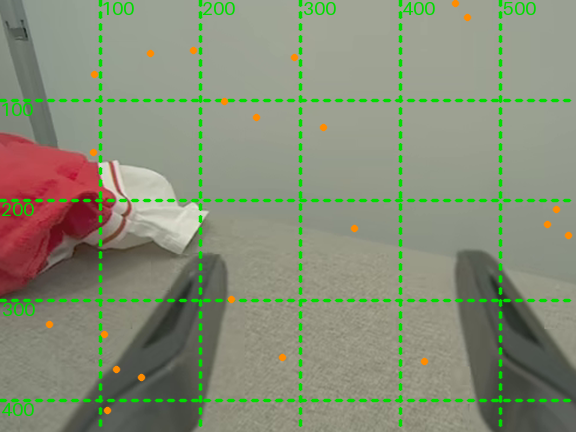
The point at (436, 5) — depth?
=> approximately 26.1 inches
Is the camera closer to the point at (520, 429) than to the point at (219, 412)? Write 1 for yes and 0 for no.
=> 1
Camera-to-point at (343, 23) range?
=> approximately 28.9 inches
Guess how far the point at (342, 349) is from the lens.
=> approximately 12.8 inches
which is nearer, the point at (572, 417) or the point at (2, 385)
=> the point at (572, 417)
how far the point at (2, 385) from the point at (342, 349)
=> approximately 7.5 inches
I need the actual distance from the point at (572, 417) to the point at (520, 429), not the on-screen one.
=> approximately 0.3 inches
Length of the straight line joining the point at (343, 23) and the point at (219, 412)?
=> approximately 22.5 inches
